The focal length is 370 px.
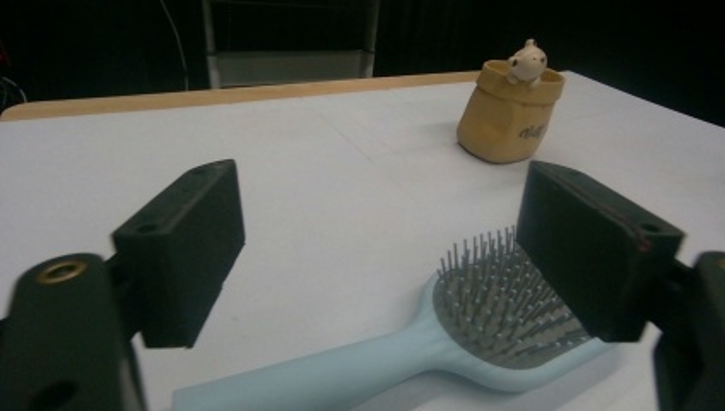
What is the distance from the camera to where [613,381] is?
17.7 centimetres

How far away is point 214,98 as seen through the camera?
423 mm

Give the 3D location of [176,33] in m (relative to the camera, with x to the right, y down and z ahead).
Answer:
(-0.720, -0.667, 1.423)

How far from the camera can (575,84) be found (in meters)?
0.617

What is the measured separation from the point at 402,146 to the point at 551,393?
0.240 metres

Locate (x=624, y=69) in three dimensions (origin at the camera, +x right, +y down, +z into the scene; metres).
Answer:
(0.567, -0.296, 0.797)

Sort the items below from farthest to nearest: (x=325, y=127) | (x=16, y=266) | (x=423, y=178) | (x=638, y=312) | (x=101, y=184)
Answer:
(x=325, y=127)
(x=423, y=178)
(x=101, y=184)
(x=16, y=266)
(x=638, y=312)

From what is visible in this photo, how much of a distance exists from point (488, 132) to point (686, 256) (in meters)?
0.173

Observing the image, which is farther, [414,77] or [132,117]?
[414,77]

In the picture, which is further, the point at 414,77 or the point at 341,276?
the point at 414,77

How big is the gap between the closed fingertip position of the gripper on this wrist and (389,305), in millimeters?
108

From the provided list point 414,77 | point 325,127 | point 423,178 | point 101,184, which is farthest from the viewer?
point 414,77

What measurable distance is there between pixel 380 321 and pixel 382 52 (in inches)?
78.39

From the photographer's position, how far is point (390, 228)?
0.824 ft

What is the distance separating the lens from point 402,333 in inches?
6.48

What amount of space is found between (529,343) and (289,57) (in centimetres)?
181.9

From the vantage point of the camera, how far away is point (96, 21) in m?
1.298

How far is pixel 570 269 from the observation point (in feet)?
0.295

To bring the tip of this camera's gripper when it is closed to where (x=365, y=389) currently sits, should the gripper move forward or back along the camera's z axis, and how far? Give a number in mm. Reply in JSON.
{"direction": "forward", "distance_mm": 40}

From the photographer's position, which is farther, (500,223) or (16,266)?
(500,223)

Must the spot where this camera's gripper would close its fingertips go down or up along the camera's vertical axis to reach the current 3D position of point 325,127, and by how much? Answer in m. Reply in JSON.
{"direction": "up", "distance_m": 0.074}

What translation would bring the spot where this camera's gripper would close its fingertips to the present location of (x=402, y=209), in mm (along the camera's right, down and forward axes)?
(24, 7, 164)

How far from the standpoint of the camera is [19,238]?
8.02 inches

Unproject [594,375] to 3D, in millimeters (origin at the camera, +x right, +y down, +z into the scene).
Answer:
(112, 82, 178)

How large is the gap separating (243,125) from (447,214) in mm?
208

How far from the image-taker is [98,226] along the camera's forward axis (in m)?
0.219

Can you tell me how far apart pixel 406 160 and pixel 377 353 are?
210mm
